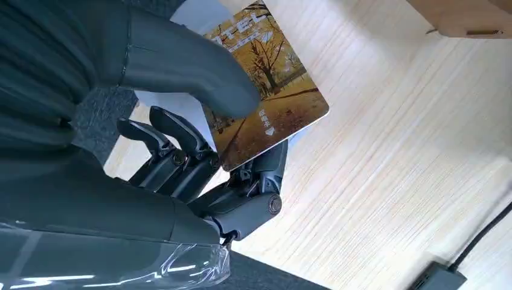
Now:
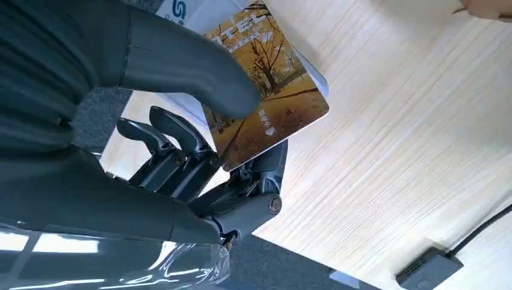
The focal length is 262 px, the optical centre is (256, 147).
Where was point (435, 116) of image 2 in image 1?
[422, 127]
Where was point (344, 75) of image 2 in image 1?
[335, 91]
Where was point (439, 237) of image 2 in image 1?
[439, 250]
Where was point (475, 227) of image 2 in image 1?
[472, 238]
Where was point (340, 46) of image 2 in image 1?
[330, 64]
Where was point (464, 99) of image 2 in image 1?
[446, 111]
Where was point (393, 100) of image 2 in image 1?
[382, 114]
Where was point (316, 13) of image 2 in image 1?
[307, 35]
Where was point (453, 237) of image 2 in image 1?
[453, 249]
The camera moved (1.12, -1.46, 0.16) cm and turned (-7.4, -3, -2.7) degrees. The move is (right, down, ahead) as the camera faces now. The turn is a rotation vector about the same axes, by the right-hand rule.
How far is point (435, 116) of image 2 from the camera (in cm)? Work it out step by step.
In image 1: (422, 127)
Lens distortion: small
Corrected for the turn = (422, 127) rotated by (7.4, 3, 2.7) degrees = (447, 100)
Shift in y = 100 - 116 = -16 px
Pixels from centre = 100 - 147 = -47 px
Depth = (focal length * move down - pixels from centre * move ahead) / shift = (262 * (-1.46) - (-47) * 0.16) / (-16) = (-382.52 - (-7.52)) / (-16) = -375 / (-16) = 23.4 cm
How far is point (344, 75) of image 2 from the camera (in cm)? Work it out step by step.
In image 1: (335, 91)
Lens distortion: small
Corrected for the turn = (335, 91) rotated by (7.4, 3, 2.7) degrees = (357, 57)
Shift in y = 57 - 75 = -18 px
Pixels from centre = 57 - 147 = -90 px
Depth = (focal length * move down - pixels from centre * move ahead) / shift = (262 * (-1.46) - (-90) * 0.16) / (-18) = (-382.52 - (-14.4)) / (-18) = -368.12 / (-18) = 20.5 cm
